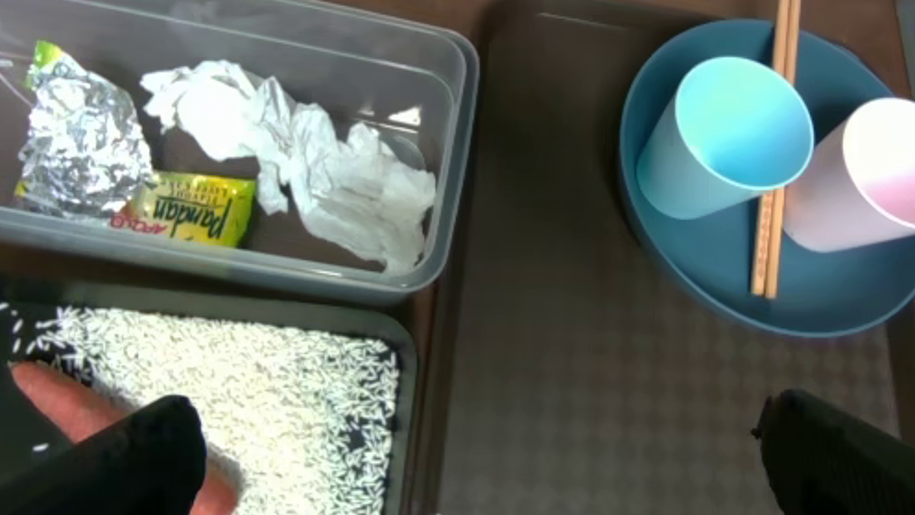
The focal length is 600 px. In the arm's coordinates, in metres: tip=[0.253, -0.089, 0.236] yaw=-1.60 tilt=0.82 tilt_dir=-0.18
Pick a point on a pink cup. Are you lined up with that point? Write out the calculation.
Pink cup: pixel (886, 187)
Where the gripper would land if lowered straight down: (403, 430)
Error right in the picture ≈ 0.280 m
Error up in the picture ≈ 0.140 m
Picture right, in the arm's axes = (cos(yaw), sin(yaw)) = (cos(-1.60), sin(-1.60)) = (-0.029, -1.000)
Picture up, in the arm's axes = (-sin(yaw), cos(yaw)) = (1.000, -0.029)
Move = error right · picture right + error up · picture up = 0.280 · (-0.029, -1.000) + 0.140 · (1.000, -0.029) = (0.132, -0.284) m
New position = tip + move = (0.253, -0.089) + (0.132, -0.284) = (0.385, -0.373) m
Distance to move = √(0.132² + (-0.284)²) = 0.313 m
Lined up (within 0.02 m)? 0.313 ≥ 0.02, so no
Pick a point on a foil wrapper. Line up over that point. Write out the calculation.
Foil wrapper: pixel (87, 150)
Where the gripper would land if lowered straight down: (403, 430)
Error right in the picture ≈ -0.181 m
Error up in the picture ≈ 0.142 m
Picture right, in the arm's axes = (cos(yaw), sin(yaw)) = (cos(-1.60), sin(-1.60)) = (-0.029, -1.000)
Picture up, in the arm's axes = (-sin(yaw), cos(yaw)) = (1.000, -0.029)
Move = error right · picture right + error up · picture up = -0.181 · (-0.029, -1.000) + 0.142 · (1.000, -0.029) = (0.147, 0.177) m
New position = tip + move = (0.253, -0.089) + (0.147, 0.177) = (0.400, 0.088) m
Distance to move = √(0.147² + 0.177²) = 0.230 m
Lined up already (within 0.02 m)? 0.230 ≥ 0.02, so no
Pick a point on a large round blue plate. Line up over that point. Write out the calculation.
Large round blue plate: pixel (845, 288)
Where the gripper would land if lowered straight down: (403, 430)
Error right in the picture ≈ 0.261 m
Error up in the picture ≈ 0.083 m
Picture right, in the arm's axes = (cos(yaw), sin(yaw)) = (cos(-1.60), sin(-1.60)) = (-0.029, -1.000)
Picture up, in the arm's axes = (-sin(yaw), cos(yaw)) = (1.000, -0.029)
Move = error right · picture right + error up · picture up = 0.261 · (-0.029, -1.000) + 0.083 · (1.000, -0.029) = (0.075, -0.263) m
New position = tip + move = (0.253, -0.089) + (0.075, -0.263) = (0.328, -0.352) m
Distance to move = √(0.075² + (-0.263)²) = 0.273 m
Lined up already (within 0.02 m)? 0.273 ≥ 0.02, so no
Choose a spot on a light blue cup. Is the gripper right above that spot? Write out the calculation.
Light blue cup: pixel (729, 146)
Where the gripper would land if lowered straight down: (403, 430)
Error right in the picture ≈ 0.184 m
Error up in the picture ≈ 0.162 m
Picture right, in the arm's axes = (cos(yaw), sin(yaw)) = (cos(-1.60), sin(-1.60)) = (-0.029, -1.000)
Picture up, in the arm's axes = (-sin(yaw), cos(yaw)) = (1.000, -0.029)
Move = error right · picture right + error up · picture up = 0.184 · (-0.029, -1.000) + 0.162 · (1.000, -0.029) = (0.157, -0.189) m
New position = tip + move = (0.253, -0.089) + (0.157, -0.189) = (0.410, -0.278) m
Distance to move = √(0.157² + (-0.189)²) = 0.246 m
Lined up (within 0.02 m)? 0.246 ≥ 0.02, so no
